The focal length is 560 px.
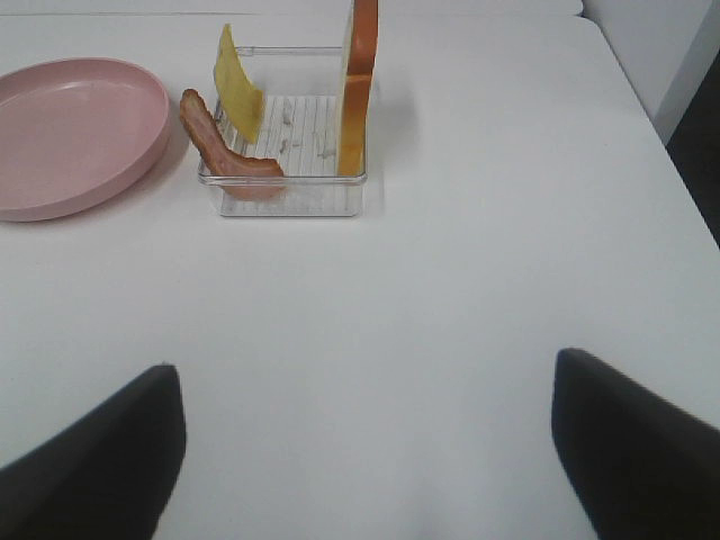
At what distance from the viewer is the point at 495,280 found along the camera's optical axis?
17.11 inches

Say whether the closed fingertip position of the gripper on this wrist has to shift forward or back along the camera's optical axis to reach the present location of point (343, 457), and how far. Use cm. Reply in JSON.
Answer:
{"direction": "forward", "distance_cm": 22.6}

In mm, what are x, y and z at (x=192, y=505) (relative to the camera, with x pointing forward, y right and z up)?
(330, -97, -149)

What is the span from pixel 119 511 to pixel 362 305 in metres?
0.332

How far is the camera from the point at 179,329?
0.408 metres

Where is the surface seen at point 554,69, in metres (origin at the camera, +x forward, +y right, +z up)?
(0.616, 0.211, 0.196)

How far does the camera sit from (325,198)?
0.462 m

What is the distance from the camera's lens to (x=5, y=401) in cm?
37.3

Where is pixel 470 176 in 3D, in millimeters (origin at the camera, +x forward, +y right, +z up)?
(511, 100, 66)

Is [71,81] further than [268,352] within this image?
Yes

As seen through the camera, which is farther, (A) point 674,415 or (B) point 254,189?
(B) point 254,189

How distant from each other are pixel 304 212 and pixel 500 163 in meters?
0.189

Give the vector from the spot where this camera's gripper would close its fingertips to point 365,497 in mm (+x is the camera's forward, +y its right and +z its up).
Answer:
(211, 3, -114)

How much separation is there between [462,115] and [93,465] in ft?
1.743

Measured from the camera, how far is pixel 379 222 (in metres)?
0.475

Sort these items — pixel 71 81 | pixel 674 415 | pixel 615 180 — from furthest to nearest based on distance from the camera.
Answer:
1. pixel 71 81
2. pixel 615 180
3. pixel 674 415

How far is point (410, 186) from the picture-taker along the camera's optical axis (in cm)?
50.2

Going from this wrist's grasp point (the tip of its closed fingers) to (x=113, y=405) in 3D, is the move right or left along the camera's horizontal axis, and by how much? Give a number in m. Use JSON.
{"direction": "left", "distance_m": 0.042}

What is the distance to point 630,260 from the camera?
0.448 meters

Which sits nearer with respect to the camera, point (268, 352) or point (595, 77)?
point (268, 352)

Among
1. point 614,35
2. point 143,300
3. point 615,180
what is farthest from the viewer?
point 614,35

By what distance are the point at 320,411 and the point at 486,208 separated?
8.95 inches

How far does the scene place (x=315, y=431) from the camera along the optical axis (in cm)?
35.7

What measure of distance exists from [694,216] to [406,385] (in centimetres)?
29.5

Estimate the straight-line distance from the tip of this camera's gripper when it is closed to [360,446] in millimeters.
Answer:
248

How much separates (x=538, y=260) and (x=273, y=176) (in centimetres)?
22.2

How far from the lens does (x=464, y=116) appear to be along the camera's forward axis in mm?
566
